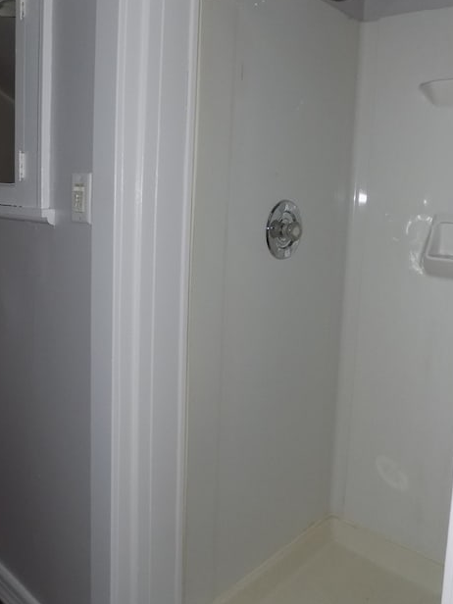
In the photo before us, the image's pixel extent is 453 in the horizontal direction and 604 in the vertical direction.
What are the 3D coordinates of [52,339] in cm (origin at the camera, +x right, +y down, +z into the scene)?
(-45, 10, 142)

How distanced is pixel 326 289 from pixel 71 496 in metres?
1.02

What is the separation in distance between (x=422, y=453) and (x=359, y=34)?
4.76 feet

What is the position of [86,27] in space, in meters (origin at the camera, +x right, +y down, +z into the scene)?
(-0.31, -0.62, 1.19)

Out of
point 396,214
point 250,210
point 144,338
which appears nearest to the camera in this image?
point 144,338

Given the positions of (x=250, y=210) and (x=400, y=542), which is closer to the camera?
(x=250, y=210)

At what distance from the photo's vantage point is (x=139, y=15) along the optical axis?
1101 mm

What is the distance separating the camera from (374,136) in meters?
1.85

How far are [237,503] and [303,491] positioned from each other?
1.27 feet

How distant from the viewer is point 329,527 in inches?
82.7

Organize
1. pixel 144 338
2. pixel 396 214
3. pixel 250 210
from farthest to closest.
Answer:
pixel 396 214 > pixel 250 210 > pixel 144 338

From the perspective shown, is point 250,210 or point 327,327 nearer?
point 250,210

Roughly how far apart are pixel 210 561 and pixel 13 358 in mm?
814

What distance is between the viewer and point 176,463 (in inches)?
55.4

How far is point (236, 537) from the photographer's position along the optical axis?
66.7 inches

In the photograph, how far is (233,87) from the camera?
4.51ft

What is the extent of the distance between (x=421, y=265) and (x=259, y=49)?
88cm

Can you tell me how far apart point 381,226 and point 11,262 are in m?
1.21

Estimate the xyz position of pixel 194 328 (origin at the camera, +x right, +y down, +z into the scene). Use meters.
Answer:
(-0.08, 0.07, 1.41)

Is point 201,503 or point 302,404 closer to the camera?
point 201,503

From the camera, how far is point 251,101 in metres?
1.44

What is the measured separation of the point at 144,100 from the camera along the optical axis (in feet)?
3.74

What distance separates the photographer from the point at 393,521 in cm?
199
